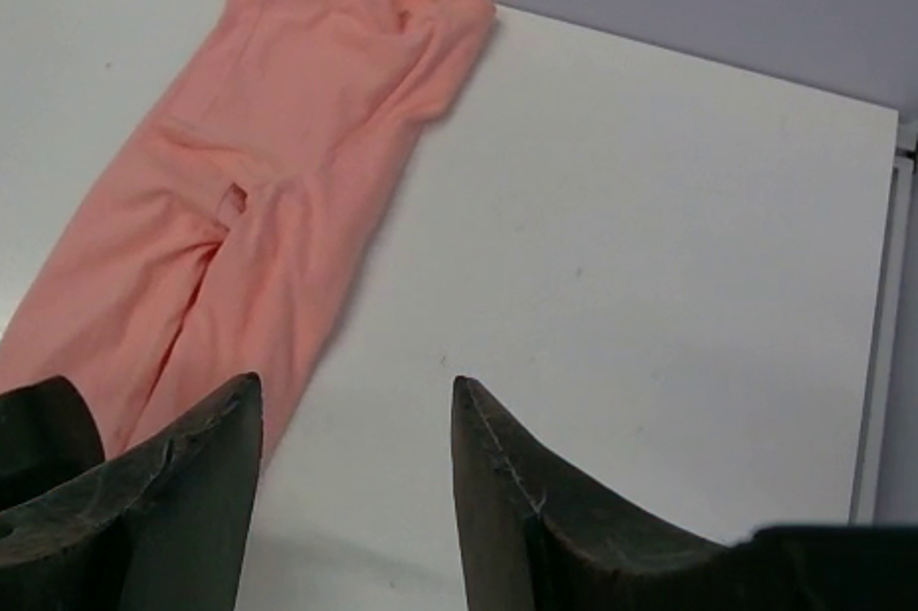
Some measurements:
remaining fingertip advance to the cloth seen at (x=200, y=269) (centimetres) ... 28.2
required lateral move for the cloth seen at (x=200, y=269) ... left
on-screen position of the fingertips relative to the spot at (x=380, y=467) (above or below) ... above
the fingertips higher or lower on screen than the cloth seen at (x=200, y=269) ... lower
